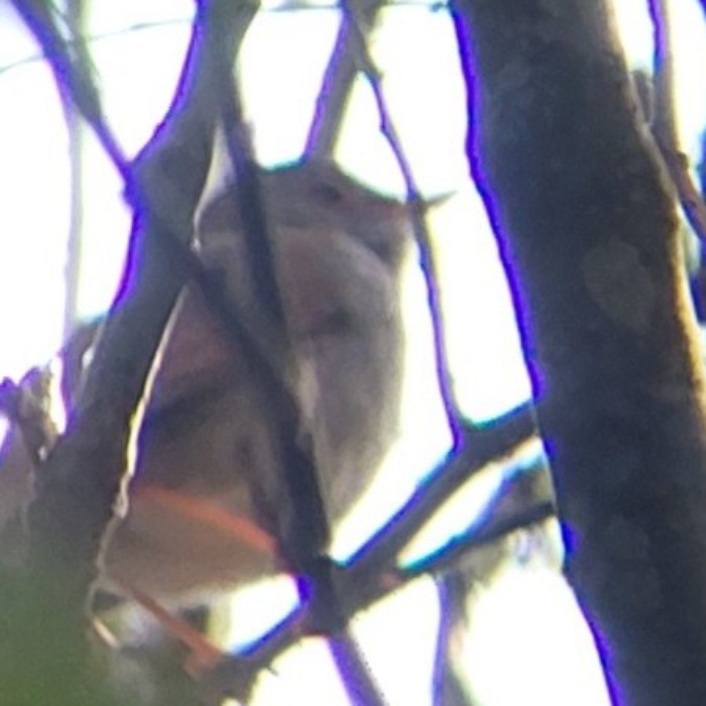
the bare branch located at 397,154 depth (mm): 596
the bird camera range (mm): 671
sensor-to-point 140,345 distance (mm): 568
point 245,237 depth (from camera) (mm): 577
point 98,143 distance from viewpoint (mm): 561
